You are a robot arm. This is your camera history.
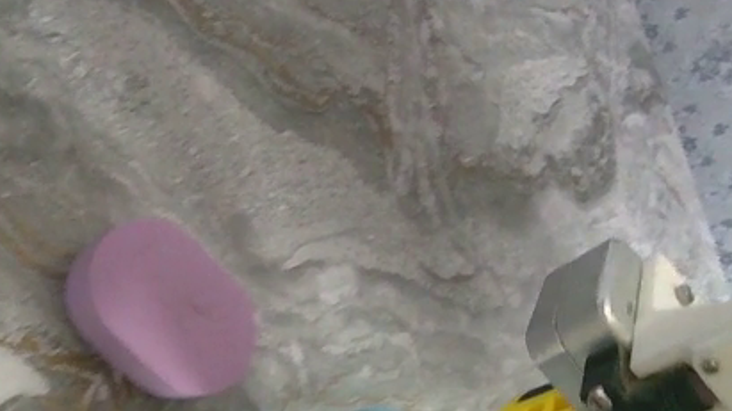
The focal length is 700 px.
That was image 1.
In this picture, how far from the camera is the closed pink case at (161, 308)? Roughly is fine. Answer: Its depth is about 20 cm.
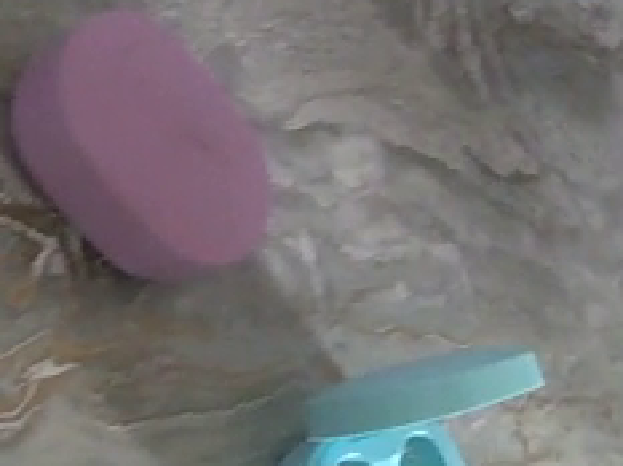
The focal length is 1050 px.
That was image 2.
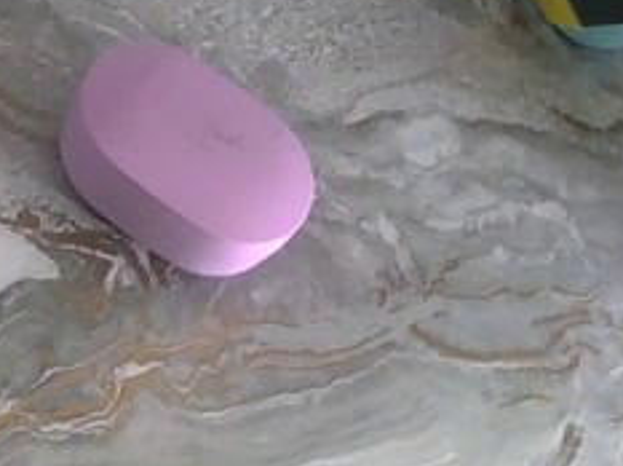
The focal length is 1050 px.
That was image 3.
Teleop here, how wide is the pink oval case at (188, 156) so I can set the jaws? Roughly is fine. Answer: The pink oval case at (188, 156): about 6 cm.
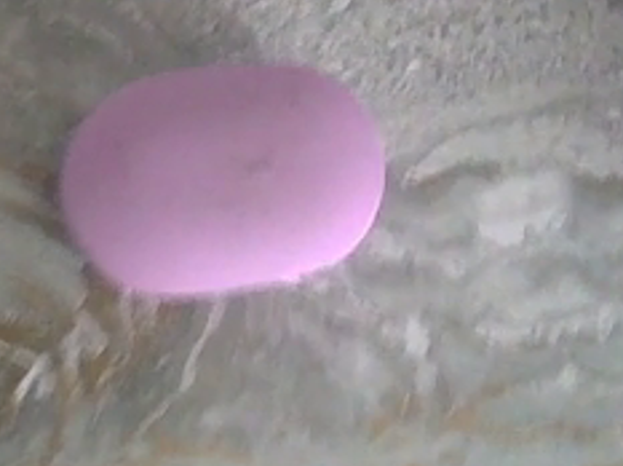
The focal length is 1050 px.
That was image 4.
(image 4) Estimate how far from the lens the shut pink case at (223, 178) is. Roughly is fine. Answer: About 19 cm.
